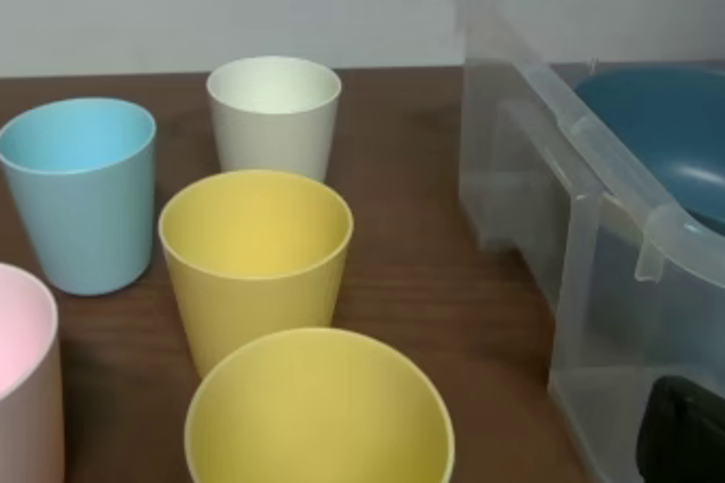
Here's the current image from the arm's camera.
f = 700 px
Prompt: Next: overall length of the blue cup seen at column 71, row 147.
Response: Around 10.1 centimetres.

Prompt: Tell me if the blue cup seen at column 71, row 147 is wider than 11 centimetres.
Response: Nope.

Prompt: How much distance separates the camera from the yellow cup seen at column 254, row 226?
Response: Around 32.1 centimetres.

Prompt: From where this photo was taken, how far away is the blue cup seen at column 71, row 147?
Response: Around 37.4 centimetres.

